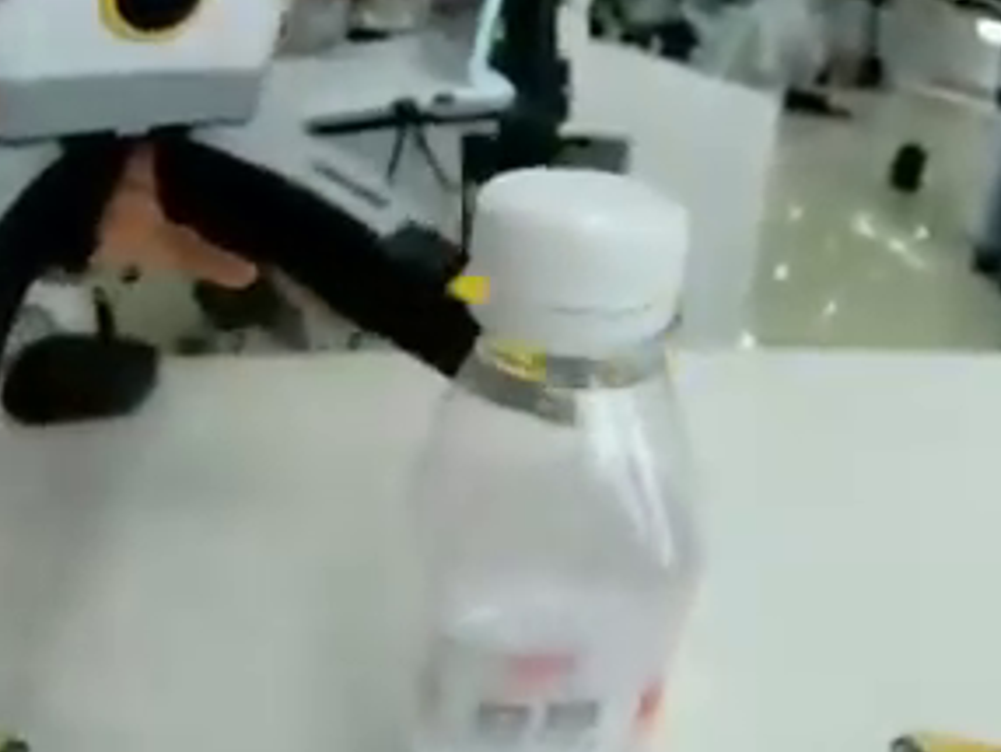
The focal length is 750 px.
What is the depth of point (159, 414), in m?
0.386
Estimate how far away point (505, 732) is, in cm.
13.8
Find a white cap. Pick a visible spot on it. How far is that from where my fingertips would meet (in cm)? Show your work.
Where the fingertips would meet: at (510, 734), depth ≈ 12.8 cm
White cap: at (579, 250), depth ≈ 10.5 cm
Forward = object depth - fingertip depth = 10.5 - 12.8 = -2.3 cm
Right of the fingertips ≈ 0.8 cm
Down from the fingertips ≈ -8.2 cm
Total distance = √(forward² + right² + down²) = √((-2.3)² + 0.8² + (-8.2)²) = 8.6 cm
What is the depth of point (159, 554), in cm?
29.5
